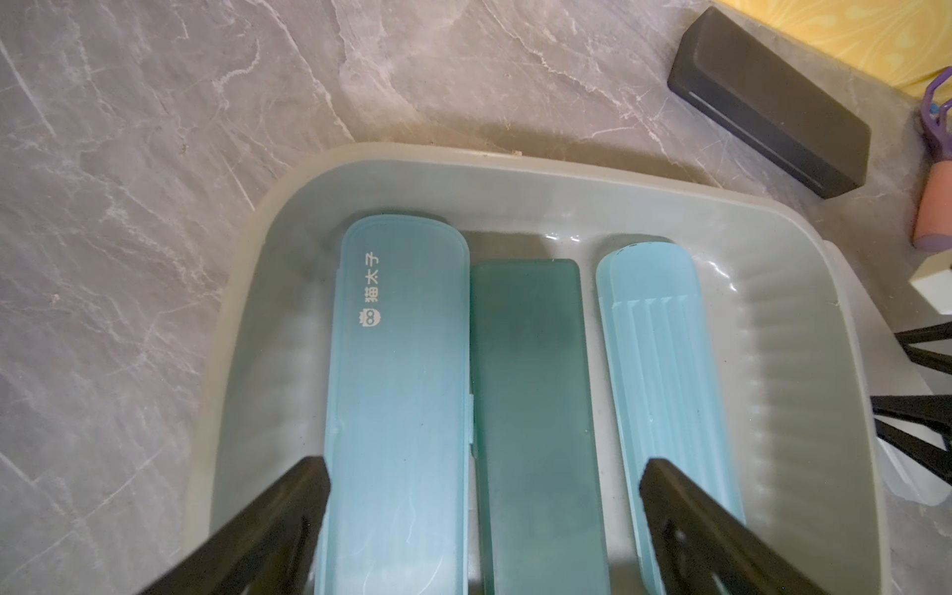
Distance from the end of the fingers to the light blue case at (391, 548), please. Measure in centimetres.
11.1
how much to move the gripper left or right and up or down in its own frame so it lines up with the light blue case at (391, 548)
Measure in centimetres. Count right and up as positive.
(-4.3, -9.7)
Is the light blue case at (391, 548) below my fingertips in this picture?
yes
